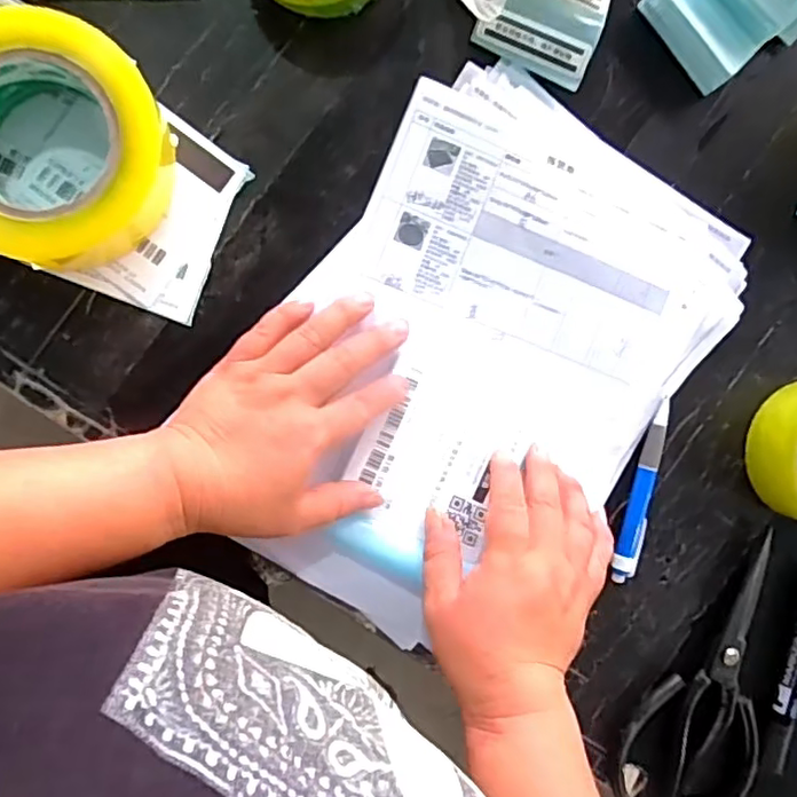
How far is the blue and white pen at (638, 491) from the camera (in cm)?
45.4
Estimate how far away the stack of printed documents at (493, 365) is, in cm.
42.9
